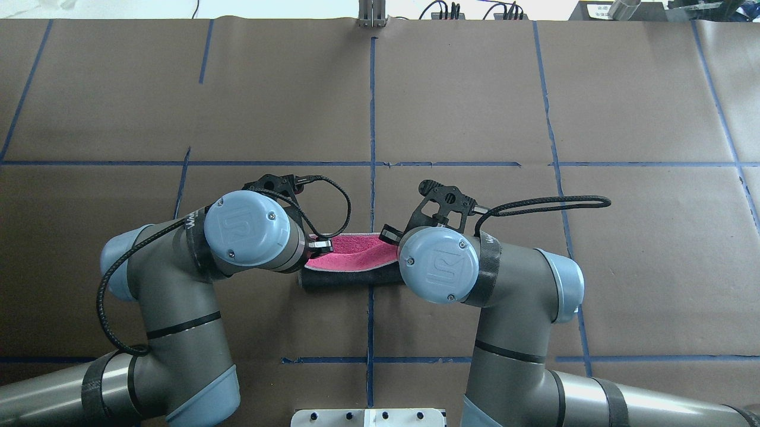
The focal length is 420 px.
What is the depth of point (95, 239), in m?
0.828
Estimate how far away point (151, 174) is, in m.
0.889
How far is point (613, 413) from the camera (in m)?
0.423
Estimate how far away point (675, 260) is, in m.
0.825
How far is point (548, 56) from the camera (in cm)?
99.9
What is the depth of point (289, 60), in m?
0.989
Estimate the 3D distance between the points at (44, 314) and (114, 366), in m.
0.492
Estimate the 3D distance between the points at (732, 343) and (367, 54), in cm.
95.4
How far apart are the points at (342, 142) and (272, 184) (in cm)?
35.7
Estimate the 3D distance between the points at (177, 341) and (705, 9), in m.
1.517
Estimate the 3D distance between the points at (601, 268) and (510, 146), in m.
0.312
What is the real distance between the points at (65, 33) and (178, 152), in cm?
47.7
